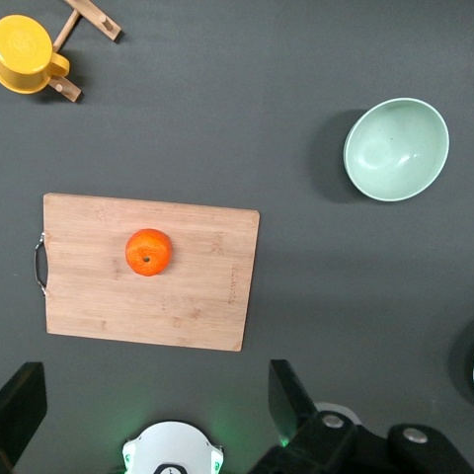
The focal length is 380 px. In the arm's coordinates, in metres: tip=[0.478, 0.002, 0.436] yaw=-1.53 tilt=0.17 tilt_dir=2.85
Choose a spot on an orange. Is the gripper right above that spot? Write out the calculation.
Orange: pixel (147, 249)
Going straight down, the gripper lands at: (191, 212)
Offset right in the image ≈ -0.061 m
Offset up in the image ≈ -0.042 m
Image right, in the arm's axes = (cos(yaw), sin(yaw)) = (cos(-1.53), sin(-1.53)) = (0.041, -0.999)
Image up, in the arm's axes = (-sin(yaw), cos(yaw)) = (0.999, 0.041)
Move = offset right · image right + offset up · image up = -0.061 · (0.041, -0.999) + (-0.042) · (0.999, 0.041) = (-0.044, 0.059) m
New position = tip + move = (0.478, 0.002) + (-0.044, 0.059) = (0.434, 0.061) m
Length of the move = √((-0.044)² + 0.059²) = 0.074 m
Lined up (within 0.02 m)? 0.074 ≥ 0.02, so no
